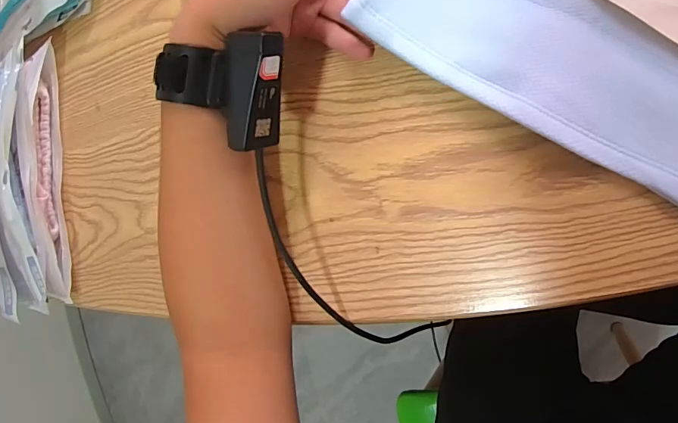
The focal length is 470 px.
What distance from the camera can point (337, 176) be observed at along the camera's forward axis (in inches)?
12.93

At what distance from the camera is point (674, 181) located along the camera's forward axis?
0.747ft

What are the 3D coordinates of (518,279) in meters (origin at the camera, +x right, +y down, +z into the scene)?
(0.113, 0.046, 0.285)

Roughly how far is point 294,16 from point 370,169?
0.393 feet

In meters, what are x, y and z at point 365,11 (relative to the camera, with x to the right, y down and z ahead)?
(0.012, -0.126, 0.280)

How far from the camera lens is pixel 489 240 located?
0.29 metres

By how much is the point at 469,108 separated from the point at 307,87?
0.396 ft

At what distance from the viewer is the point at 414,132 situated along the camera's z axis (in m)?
0.30

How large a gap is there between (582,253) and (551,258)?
0.068ft

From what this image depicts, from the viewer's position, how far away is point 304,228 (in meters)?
0.34

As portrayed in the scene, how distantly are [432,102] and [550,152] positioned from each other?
0.09m

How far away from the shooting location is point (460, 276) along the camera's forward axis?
30.1 centimetres

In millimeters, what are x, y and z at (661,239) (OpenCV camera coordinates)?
(200, 24, 245)

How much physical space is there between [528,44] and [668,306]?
342 millimetres

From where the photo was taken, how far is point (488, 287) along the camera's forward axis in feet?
0.96

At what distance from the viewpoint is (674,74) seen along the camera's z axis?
0.22m

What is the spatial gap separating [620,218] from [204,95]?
0.894 feet

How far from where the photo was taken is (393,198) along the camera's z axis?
314 mm
